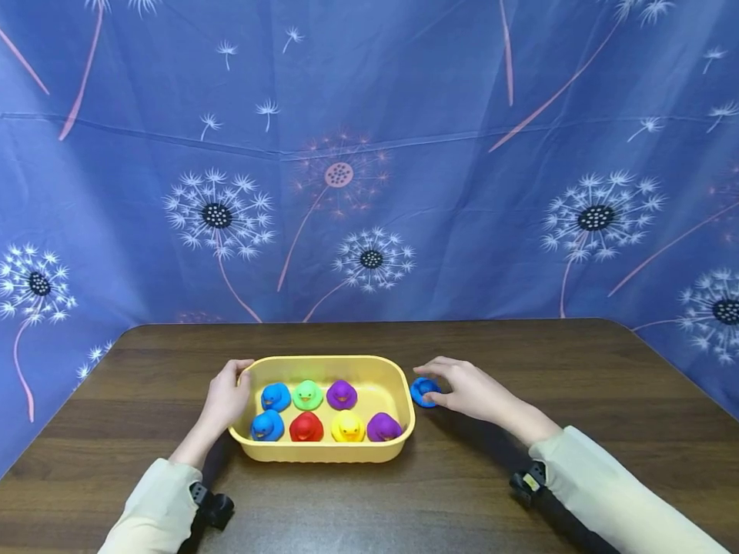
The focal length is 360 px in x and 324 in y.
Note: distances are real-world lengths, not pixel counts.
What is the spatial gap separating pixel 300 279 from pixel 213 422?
32.4 centimetres

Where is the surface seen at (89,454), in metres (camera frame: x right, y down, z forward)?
(-0.386, 0.274, 0.443)

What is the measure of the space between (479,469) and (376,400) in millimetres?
162

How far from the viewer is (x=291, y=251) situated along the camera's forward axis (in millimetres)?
616

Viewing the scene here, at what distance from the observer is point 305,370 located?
57.3 centimetres

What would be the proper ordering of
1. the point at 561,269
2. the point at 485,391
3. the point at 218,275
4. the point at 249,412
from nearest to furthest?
the point at 485,391
the point at 249,412
the point at 218,275
the point at 561,269

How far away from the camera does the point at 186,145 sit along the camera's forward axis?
0.483 metres

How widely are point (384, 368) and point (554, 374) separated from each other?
27.7cm

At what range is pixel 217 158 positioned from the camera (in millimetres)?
501

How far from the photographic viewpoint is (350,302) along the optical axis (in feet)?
2.353

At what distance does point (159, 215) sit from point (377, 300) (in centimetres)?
43.3

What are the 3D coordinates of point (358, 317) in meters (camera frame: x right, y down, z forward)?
(-0.024, 0.095, 0.754)

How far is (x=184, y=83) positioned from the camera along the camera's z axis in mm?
433

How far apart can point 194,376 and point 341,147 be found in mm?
483

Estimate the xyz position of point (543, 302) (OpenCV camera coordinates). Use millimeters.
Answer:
(341, 57, 775)

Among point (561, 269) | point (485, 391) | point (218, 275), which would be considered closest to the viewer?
point (485, 391)

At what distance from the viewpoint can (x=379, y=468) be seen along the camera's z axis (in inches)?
18.58

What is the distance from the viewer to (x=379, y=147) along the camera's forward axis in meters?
0.521

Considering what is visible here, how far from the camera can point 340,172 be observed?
53.3 cm

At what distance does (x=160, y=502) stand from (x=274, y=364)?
257mm

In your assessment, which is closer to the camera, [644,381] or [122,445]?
[122,445]

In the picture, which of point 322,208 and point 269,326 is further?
point 269,326

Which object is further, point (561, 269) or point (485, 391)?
point (561, 269)
